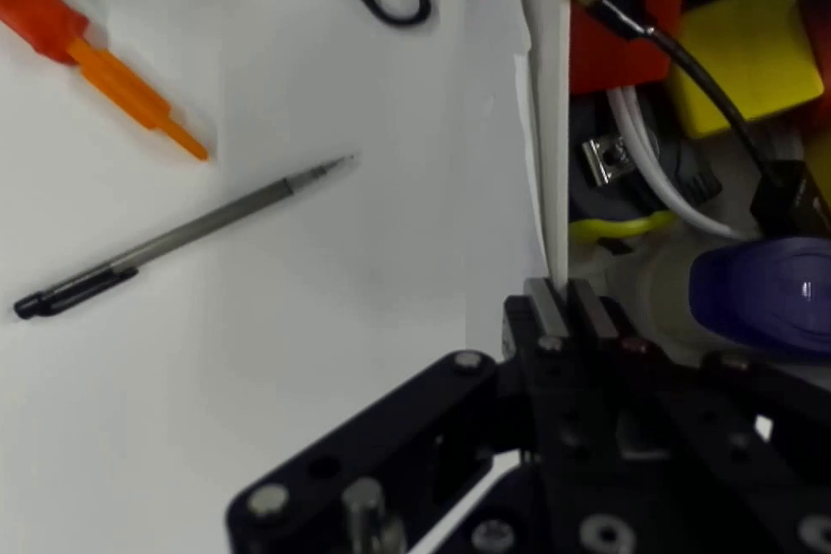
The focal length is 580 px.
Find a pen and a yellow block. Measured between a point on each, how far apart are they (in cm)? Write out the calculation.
Pen: at (189, 232), depth ≈ 25.1 cm
Yellow block: at (747, 62), depth ≈ 23.1 cm
Difference in the image plane ≈ 24.0 cm
Depth difference = 25.1 − 23.1 = 2.0 cm
Total distance = √(difference in the image plane² + depth difference²) = √(24.0² + 2.0²) = 24.1 cm
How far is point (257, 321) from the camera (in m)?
0.267
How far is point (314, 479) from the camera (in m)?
0.087
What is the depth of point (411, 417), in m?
0.102
